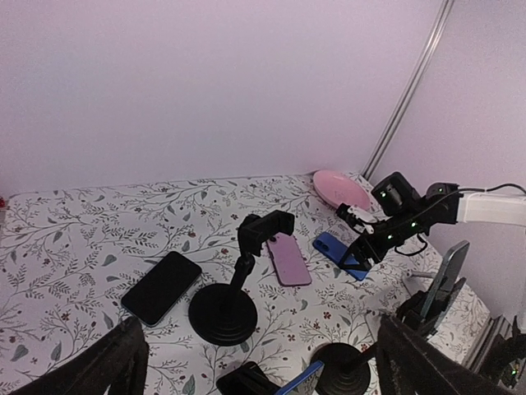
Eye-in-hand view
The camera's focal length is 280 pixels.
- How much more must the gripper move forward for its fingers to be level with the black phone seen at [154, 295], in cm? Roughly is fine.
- 23cm
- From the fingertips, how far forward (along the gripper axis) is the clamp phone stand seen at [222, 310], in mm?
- 228mm
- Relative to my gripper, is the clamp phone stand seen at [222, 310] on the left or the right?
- Left
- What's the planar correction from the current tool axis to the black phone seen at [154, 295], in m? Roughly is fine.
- Left 0.17m, down 0.23m
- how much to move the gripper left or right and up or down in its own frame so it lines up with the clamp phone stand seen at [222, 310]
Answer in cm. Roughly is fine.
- Left 6cm, down 25cm
